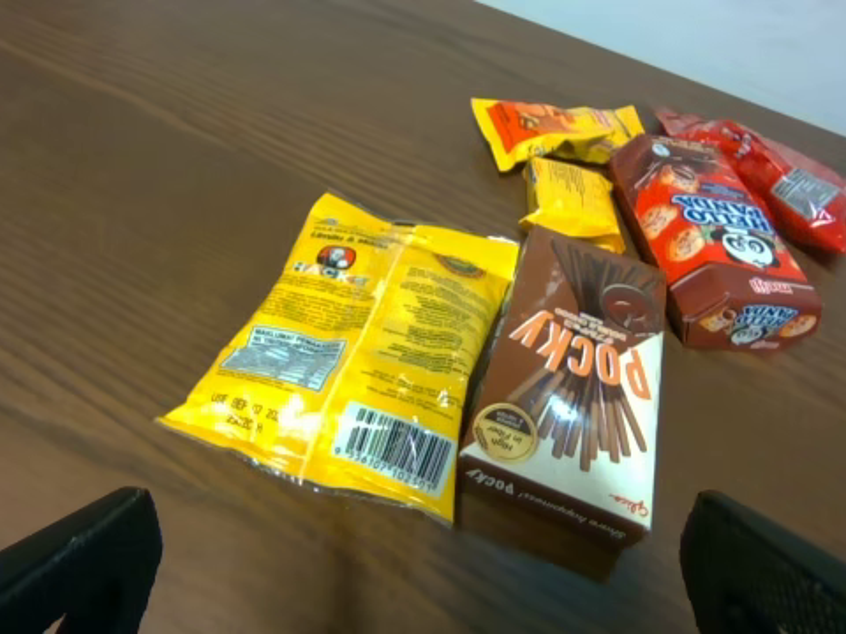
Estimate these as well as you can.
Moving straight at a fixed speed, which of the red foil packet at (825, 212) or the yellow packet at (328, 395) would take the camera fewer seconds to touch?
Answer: the yellow packet
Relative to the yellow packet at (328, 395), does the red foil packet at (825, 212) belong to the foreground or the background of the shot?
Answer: the background
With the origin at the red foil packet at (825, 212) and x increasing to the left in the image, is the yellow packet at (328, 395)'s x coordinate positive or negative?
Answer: positive
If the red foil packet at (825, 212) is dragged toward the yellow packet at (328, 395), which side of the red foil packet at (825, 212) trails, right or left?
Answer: right
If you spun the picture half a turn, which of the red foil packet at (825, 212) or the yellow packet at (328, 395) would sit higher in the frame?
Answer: the yellow packet
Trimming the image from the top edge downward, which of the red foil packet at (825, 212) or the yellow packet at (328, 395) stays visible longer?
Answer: the yellow packet
